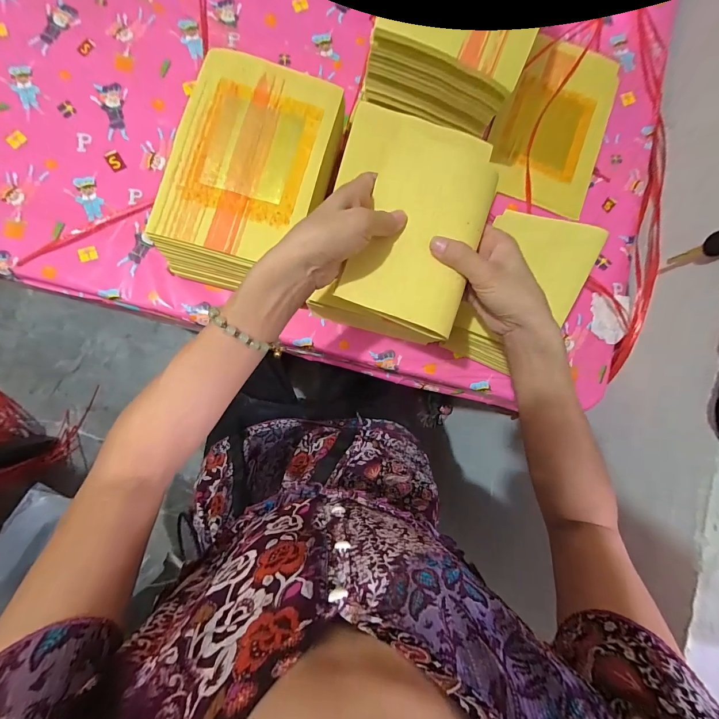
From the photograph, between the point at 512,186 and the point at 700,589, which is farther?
the point at 512,186

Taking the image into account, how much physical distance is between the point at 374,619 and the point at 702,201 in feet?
1.982

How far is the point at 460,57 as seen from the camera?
1.146 ft

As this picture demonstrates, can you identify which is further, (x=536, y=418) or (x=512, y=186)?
(x=512, y=186)

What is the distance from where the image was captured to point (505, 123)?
0.488 m

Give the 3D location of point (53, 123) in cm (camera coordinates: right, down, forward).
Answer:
(-39.0, -30.1, 42.9)

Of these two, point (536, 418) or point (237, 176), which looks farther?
point (237, 176)

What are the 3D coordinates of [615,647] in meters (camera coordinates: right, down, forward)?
(0.167, 0.189, 0.220)

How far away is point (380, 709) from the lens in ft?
0.493

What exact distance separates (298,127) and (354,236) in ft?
0.711

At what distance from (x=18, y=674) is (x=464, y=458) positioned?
1011 mm

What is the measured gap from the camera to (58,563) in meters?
0.221

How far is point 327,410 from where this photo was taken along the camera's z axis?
0.688 metres

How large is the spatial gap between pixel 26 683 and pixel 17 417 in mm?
1298

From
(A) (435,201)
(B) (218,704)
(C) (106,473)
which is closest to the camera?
(B) (218,704)

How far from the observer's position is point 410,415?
1072mm

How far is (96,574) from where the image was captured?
230 mm

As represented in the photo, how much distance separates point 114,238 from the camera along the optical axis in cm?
43.0

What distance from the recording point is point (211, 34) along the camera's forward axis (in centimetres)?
45.7

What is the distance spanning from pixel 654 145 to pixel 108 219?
2.562 feet

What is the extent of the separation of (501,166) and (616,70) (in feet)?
0.820

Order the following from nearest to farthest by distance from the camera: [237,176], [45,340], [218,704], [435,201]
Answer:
[218,704], [435,201], [237,176], [45,340]

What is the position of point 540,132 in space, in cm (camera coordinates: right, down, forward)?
(26.6, -33.4, 49.4)
